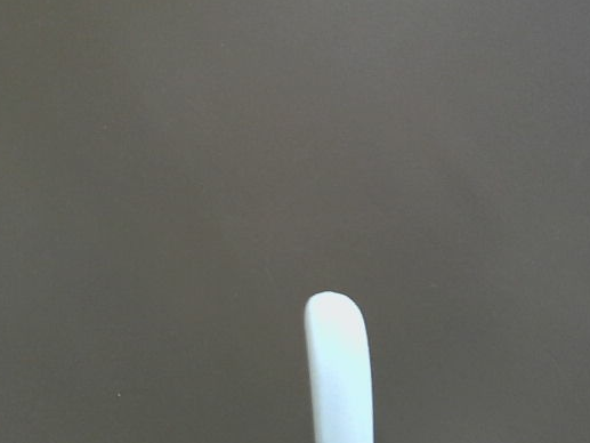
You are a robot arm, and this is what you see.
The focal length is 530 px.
**Depth of point (308, 56) from the viewer? A rough figure will do.**
About 0.25 meters.

**Quick one: depth of point (419, 10)? A rough figure will do.**
About 0.24 meters.

**How far from point (583, 241) is point (558, 250)? A rough figure will do.**
About 0.01 meters.

**How long would a straight line from point (512, 101) to point (308, 56) be? A rough figure will do.**
About 0.09 meters.

**Camera-to-point (558, 250) range? A rough figure will do.**
About 0.21 meters.

